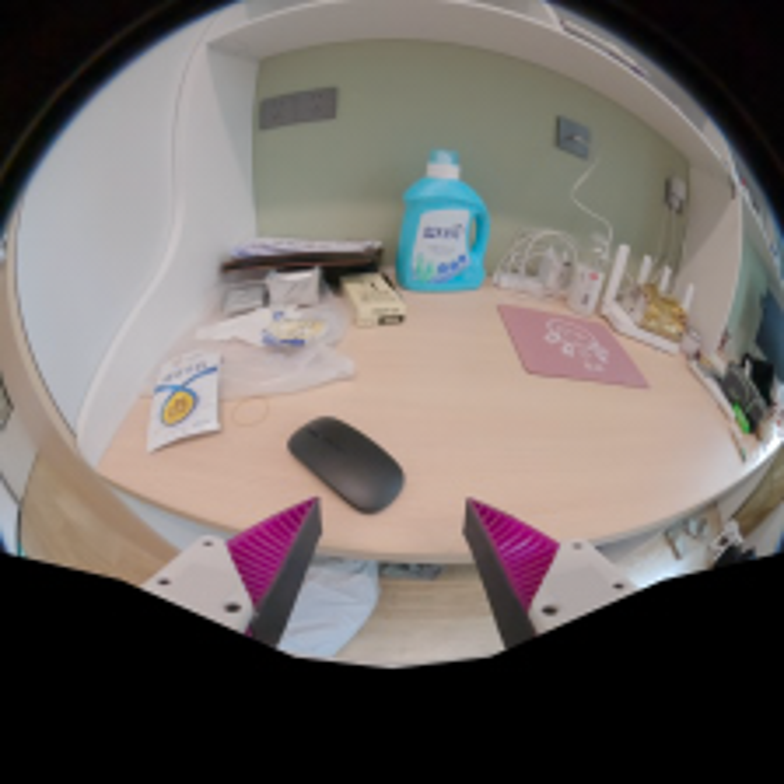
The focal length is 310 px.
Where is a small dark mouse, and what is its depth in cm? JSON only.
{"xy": [344, 460], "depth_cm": 24.5}
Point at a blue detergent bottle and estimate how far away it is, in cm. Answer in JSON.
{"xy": [435, 253], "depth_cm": 50.2}
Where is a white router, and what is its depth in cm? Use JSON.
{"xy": [621, 323], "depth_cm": 49.4}
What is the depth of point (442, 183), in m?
0.426
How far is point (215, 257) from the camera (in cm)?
45.8
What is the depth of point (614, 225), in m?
0.511
